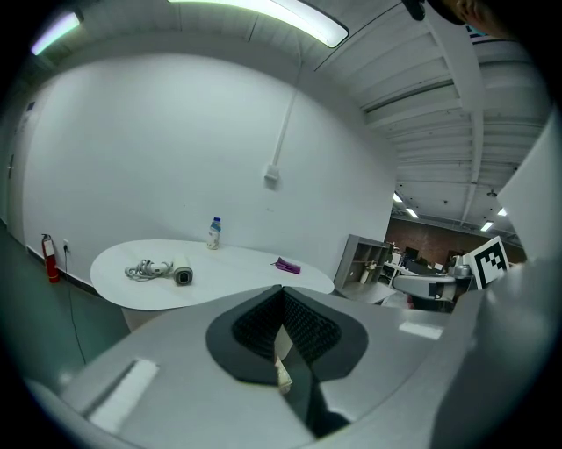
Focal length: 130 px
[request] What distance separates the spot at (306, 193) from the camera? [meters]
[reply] About 1.121 meters.
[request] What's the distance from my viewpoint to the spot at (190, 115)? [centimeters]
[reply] The spot at (190, 115) sits about 67.6 centimeters away.
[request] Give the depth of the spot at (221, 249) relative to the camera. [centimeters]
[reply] Its depth is about 84.6 centimeters.
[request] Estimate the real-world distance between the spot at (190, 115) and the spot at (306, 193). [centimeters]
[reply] ~109.3 centimeters
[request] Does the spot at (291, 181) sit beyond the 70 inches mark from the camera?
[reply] no
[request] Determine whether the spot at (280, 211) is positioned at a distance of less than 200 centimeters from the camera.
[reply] yes
